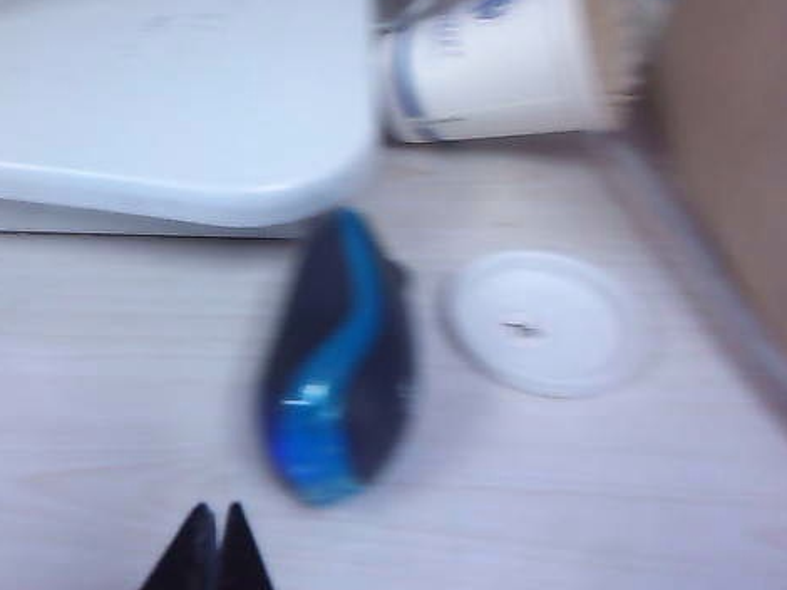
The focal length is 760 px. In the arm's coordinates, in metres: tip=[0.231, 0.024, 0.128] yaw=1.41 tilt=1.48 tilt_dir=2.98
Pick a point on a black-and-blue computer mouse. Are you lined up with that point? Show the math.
Black-and-blue computer mouse: at (340, 357)
Spot straight below the gripper: below the picture
Gap right in the picture ~ 0.017 m
Gap up in the picture ~ 0.089 m
Picture right, in the arm's axes = (cos(yaw), sin(yaw)) = (cos(1.41), sin(1.41)) = (0.160, 0.987)
Picture up, in the arm's axes = (-sin(yaw), cos(yaw)) = (-0.987, 0.160)
Move = gap right * picture right + gap up * picture up = 0.017 * (0.160, 0.987) + 0.089 * (-0.987, 0.160) = (-0.085, 0.031) m
Goal = tip + move = (0.231, 0.024) + (-0.085, 0.031) = (0.146, 0.055) m
Length of the move = sqrt((-0.085)**2 + 0.031**2) = 0.090 m
Lined up (within 0.02 m)? 0.090 >= 0.02, so no
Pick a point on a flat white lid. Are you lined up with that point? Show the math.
Flat white lid: at (550, 324)
Spot straight below the gripper: below the picture
Gap right in the picture ~ 0.096 m
Gap up in the picture ~ 0.148 m
Picture right, in the arm's axes = (cos(yaw), sin(yaw)) = (cos(1.41), sin(1.41)) = (0.160, 0.987)
Picture up, in the arm's axes = (-sin(yaw), cos(yaw)) = (-0.987, 0.160)
Move = gap right * picture right + gap up * picture up = 0.096 * (0.160, 0.987) + 0.148 * (-0.987, 0.160) = (-0.131, 0.118) m
Goal = tip + move = (0.231, 0.024) + (-0.131, 0.118) = (0.100, 0.142) m
Length of the move = sqrt((-0.131)**2 + 0.118**2) = 0.176 m
Lined up (within 0.02 m)? 0.176 >= 0.02, so no
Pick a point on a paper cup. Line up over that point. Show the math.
Paper cup: at (509, 56)
Spot straight below the gripper: below the picture
Gap right in the picture ~ 0.089 m
Gap up in the picture ~ 0.231 m
Picture right, in the arm's axes = (cos(yaw), sin(yaw)) = (cos(1.41), sin(1.41)) = (0.160, 0.987)
Picture up, in the arm's axes = (-sin(yaw), cos(yaw)) = (-0.987, 0.160)
Move = gap right * picture right + gap up * picture up = 0.089 * (0.160, 0.987) + 0.231 * (-0.987, 0.160) = (-0.214, 0.125) m
Goal = tip + move = (0.231, 0.024) + (-0.214, 0.125) = (0.017, 0.149) m
Length of the move = sqrt((-0.214)**2 + 0.125**2) = 0.248 m
Lined up before moving (within 0.02 m)? 0.248 >= 0.02, so no
